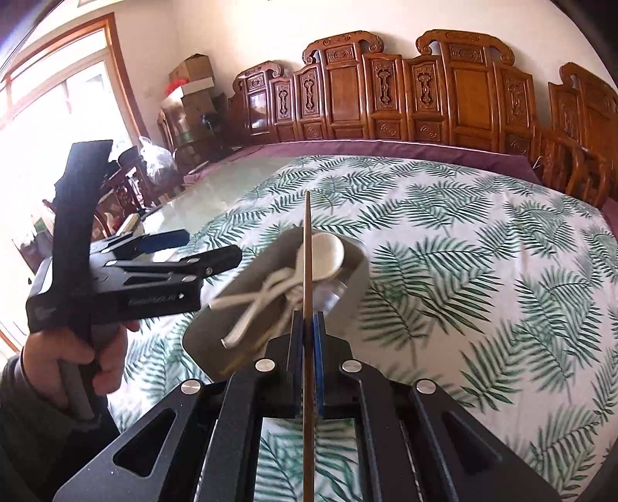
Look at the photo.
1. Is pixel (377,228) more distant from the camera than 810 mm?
No
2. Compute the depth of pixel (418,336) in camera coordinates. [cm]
21.4
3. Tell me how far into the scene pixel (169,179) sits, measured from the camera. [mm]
1527
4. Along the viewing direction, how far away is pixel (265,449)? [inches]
6.3
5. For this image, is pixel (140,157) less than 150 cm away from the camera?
Yes
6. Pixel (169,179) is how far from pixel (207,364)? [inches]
69.8
